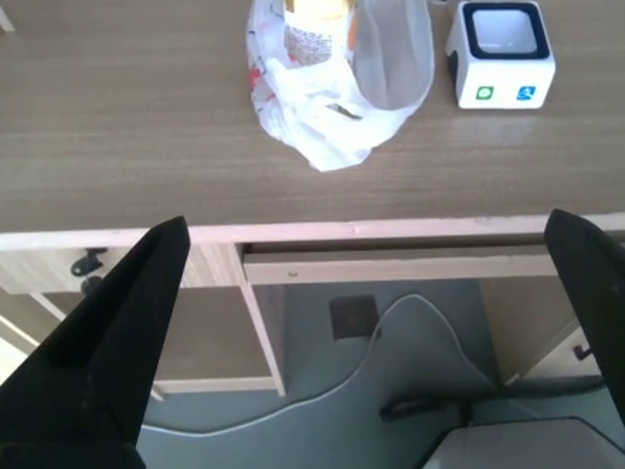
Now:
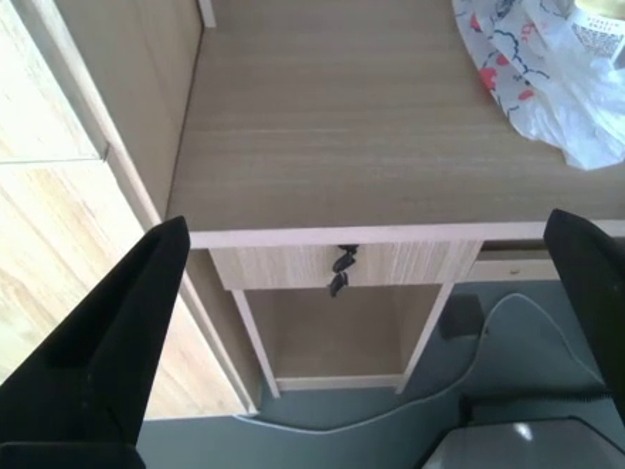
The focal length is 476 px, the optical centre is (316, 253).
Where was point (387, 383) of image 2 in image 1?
[266, 385]
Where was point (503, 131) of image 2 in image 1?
[258, 132]
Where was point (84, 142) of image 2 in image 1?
out of view
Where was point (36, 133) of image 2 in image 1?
out of view
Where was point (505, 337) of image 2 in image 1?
[396, 339]
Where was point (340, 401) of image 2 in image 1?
[224, 403]
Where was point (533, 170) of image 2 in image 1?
[275, 172]
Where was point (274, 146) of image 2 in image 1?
[25, 151]
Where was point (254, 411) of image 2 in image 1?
hidden
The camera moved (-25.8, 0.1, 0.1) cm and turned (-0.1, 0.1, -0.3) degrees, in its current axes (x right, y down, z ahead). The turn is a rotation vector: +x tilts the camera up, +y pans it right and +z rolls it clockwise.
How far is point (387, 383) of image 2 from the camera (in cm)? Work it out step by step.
Match in image 1: (266, 385)
Lens distortion: small
Corrected for the turn = (266, 385) rotated by (0.1, -0.1, 0.3) degrees = (264, 384)
Disparity in x = 264 - 387 = -123 px
Pixels from centre = 264 - 316 = -52 px
Depth = (focal length × move right - pixels from centre × move ahead) / disparity = (476 × (-25.8) - (-52) × 0.1) / (-123) = (-12280.8 - (-5.2)) / (-123) = -12275.6 / (-123) = 99.8 cm
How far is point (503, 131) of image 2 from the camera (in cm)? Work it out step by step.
Match in image 1: (258, 132)
Lens distortion: small
Corrected for the turn = (258, 132) rotated by (0.1, -0.1, 0.3) degrees = (258, 131)
Disparity in x = 258 - 503 = -245 px
Pixels from centre = 258 - 316 = -58 px
Depth = (focal length × move right - pixels from centre × move ahead) / disparity = (476 × (-25.8) - (-58) × 0.1) / (-245) = (-12280.8 - (-5.8)) / (-245) = -12275 / (-245) = 50.1 cm
